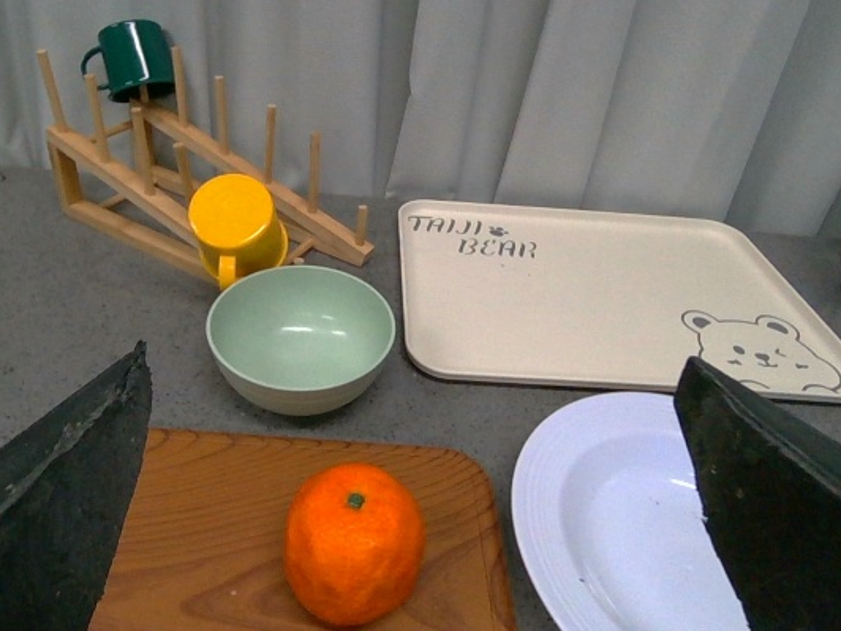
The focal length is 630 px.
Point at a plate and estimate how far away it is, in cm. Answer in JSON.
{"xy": [622, 521], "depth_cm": 39.8}
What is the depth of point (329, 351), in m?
0.505
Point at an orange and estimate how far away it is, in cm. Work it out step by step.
Position in the image: (354, 544)
Edges: (283, 544), (426, 544)
Size in the image = 426 - 283 = 143 px
Real size: about 7.1 cm
Distance from the camera = focal length * real size / size in the image = 630 * 7.1 / 143 = 31.3 cm
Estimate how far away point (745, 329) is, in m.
0.580
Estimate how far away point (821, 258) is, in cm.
70.7
